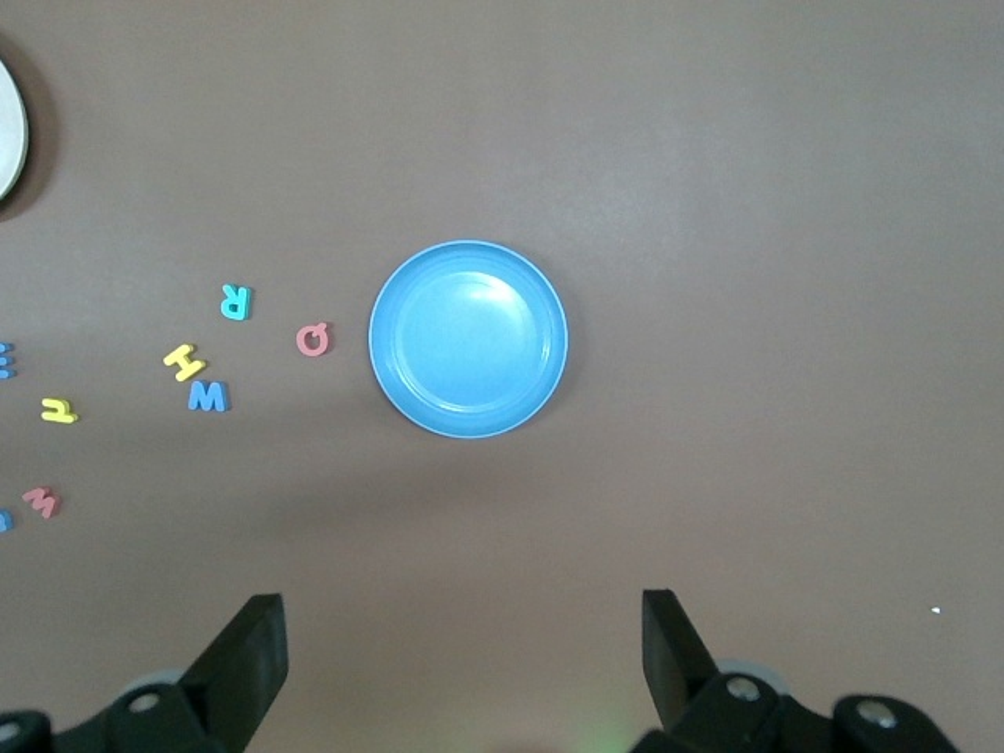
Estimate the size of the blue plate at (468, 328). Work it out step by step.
True span ≈ 19.6 cm
Edge pixels: (398, 269), (538, 409)
Apparent span = √((538 − 398)² + (409 − 269)²) = 198 px
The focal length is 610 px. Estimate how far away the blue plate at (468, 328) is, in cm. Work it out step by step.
Distance = focal length × true span ÷ apparent span = 610 × 19.6 ÷ 198 = 60.4 cm
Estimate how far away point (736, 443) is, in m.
0.633
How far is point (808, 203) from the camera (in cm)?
59.6
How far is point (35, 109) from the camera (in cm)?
60.3
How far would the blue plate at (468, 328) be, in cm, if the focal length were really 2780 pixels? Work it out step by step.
Distance = focal length × true span ÷ apparent span = 2780 × 19.6 ÷ 198 = 275.2 cm
